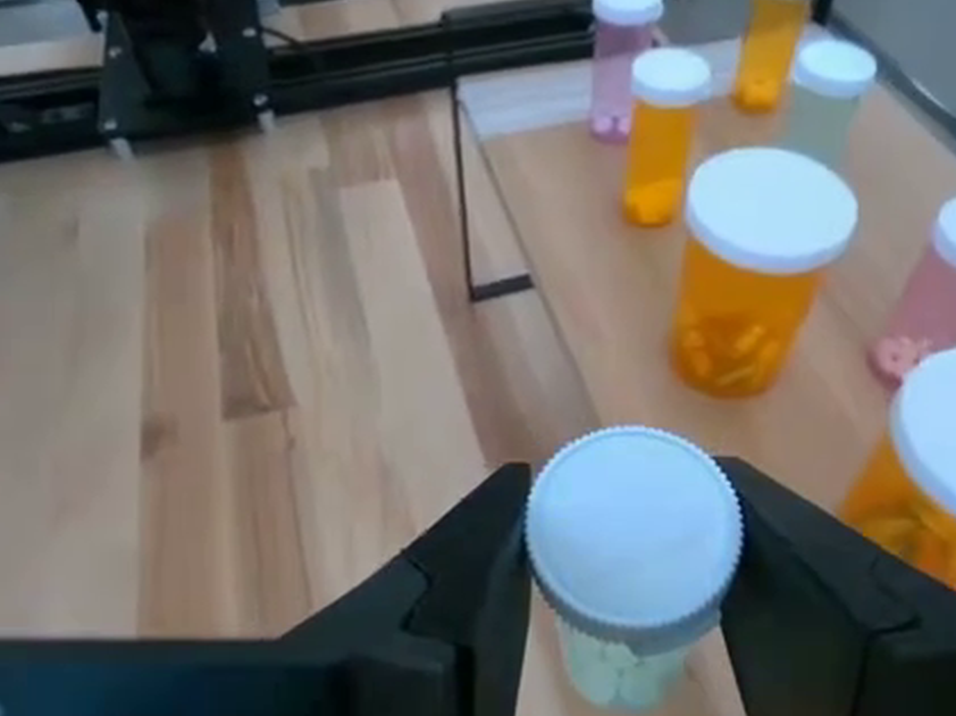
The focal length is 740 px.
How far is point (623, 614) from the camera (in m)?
0.085
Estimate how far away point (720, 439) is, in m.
0.225
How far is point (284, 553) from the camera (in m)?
0.358
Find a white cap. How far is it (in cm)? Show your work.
Location: (770, 203)
Edge pixels: (686, 211), (854, 211)
Size in the image = 854 - 686 = 168 px
Actual size ≈ 4.5 cm
Distance = focal length · actual size / size in the image = 740 · 4.5 / 168 = 19.8 cm
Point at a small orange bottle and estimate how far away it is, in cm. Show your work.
Location: (668, 69)
Edge pixels: (660, 223), (673, 48)
Size in the image = √((673 - 660)² + (223 - 48)²) = 175 px
Actual size ≈ 6.3 cm
Distance = focal length · actual size / size in the image = 740 · 6.3 / 175 = 26.6 cm
